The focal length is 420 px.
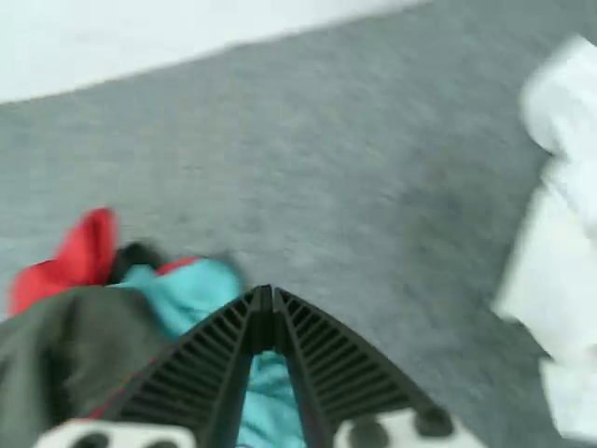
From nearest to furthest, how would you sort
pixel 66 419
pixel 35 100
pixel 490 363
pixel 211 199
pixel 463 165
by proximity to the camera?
pixel 66 419 < pixel 490 363 < pixel 463 165 < pixel 211 199 < pixel 35 100

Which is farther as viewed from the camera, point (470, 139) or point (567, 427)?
point (470, 139)

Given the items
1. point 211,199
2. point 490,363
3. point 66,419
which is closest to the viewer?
point 66,419

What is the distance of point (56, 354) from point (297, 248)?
7.53 inches

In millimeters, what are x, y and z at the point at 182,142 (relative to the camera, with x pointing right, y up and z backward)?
(-116, 84, -428)

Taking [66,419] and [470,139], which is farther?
[470,139]

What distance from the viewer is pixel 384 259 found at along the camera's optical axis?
0.345 metres

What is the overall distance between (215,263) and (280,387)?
11.0cm

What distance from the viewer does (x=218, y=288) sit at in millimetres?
337

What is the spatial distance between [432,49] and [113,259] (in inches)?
14.17

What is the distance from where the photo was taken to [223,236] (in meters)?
0.382

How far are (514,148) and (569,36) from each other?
0.128 meters

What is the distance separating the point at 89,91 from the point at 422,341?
437 millimetres

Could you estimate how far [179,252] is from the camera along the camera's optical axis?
385mm

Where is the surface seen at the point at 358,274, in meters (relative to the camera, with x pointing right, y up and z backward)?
(0.051, -0.041, -0.345)

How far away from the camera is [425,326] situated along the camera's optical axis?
0.322m

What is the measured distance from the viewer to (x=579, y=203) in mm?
317

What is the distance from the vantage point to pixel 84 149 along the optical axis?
1.478 ft

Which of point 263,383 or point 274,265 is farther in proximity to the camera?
point 274,265

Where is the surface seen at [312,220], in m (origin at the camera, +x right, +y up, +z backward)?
(0.013, 0.004, -0.370)

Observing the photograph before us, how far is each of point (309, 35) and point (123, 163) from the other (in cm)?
23.5

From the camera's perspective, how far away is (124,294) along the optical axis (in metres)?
0.304

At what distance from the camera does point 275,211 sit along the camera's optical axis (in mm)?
380
